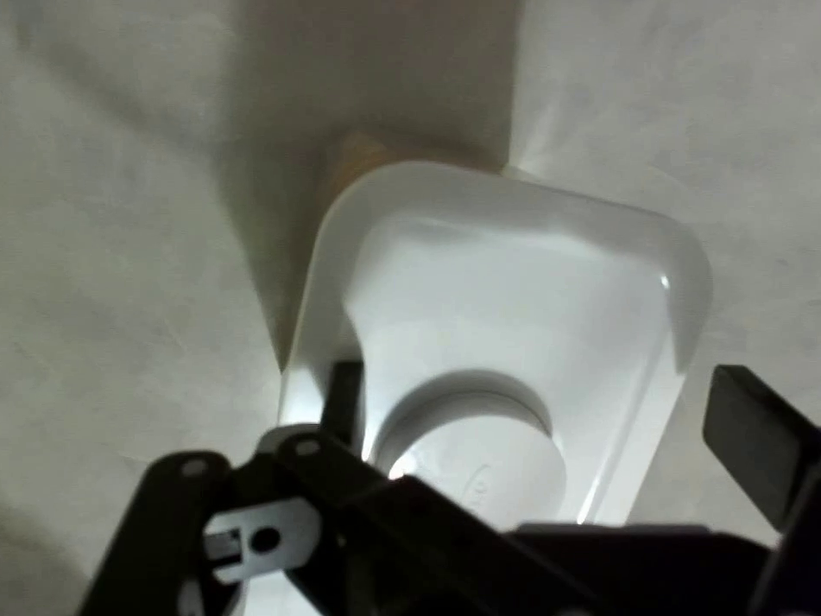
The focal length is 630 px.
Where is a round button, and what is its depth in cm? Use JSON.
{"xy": [470, 443], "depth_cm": 16.3}
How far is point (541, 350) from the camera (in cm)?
16.3
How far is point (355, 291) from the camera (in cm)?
15.0
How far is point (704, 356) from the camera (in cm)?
37.3
